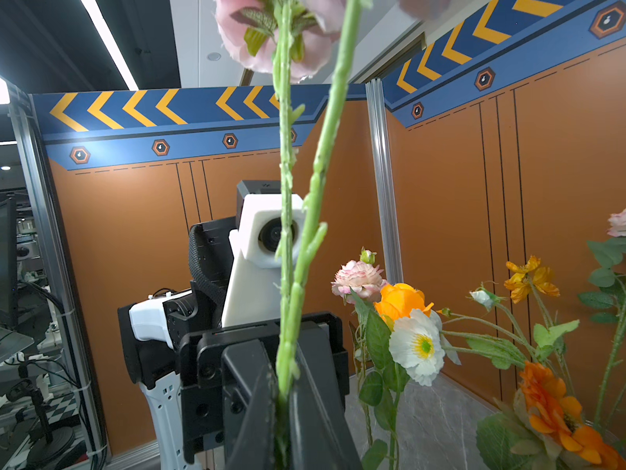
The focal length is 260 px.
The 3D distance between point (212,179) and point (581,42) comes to 83.1 cm.
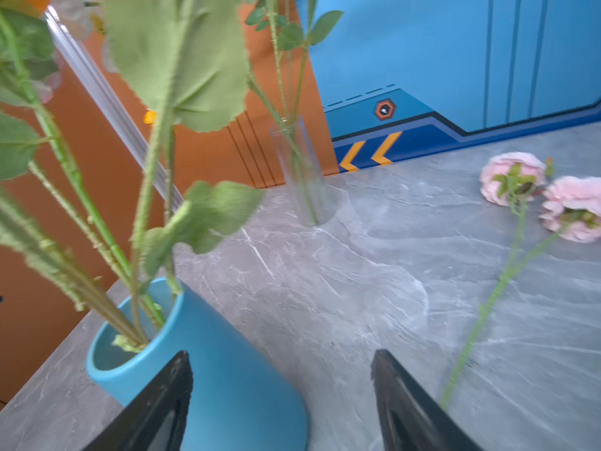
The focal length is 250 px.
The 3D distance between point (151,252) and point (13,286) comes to 68.0 cm.
